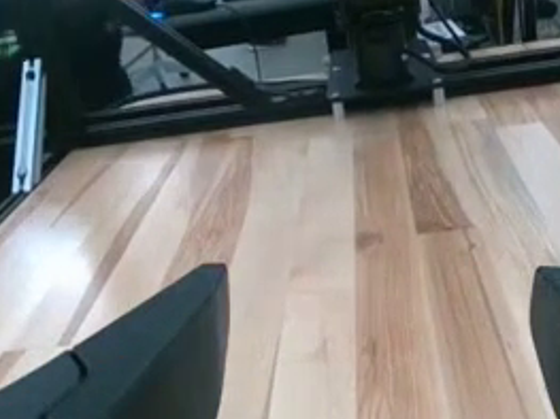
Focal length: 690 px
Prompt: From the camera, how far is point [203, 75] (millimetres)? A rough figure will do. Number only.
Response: 734

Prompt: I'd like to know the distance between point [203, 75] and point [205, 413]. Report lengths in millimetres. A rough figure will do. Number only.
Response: 665

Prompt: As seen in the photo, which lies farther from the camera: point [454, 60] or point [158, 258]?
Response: point [454, 60]

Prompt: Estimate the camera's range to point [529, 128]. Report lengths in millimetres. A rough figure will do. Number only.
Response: 596

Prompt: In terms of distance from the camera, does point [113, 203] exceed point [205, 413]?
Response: Yes.

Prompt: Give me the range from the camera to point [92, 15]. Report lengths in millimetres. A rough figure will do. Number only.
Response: 758

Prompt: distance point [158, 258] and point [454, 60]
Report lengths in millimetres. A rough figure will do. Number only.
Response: 417

